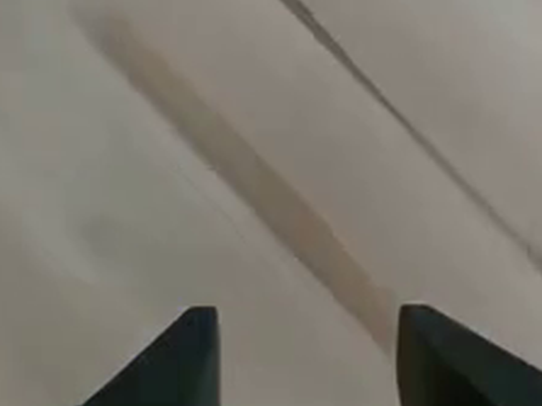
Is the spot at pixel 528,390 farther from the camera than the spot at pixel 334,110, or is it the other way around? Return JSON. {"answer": "spot at pixel 334,110"}
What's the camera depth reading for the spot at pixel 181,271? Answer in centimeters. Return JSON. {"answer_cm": 20.4}
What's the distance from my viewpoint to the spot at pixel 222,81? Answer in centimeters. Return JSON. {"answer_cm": 20.7}
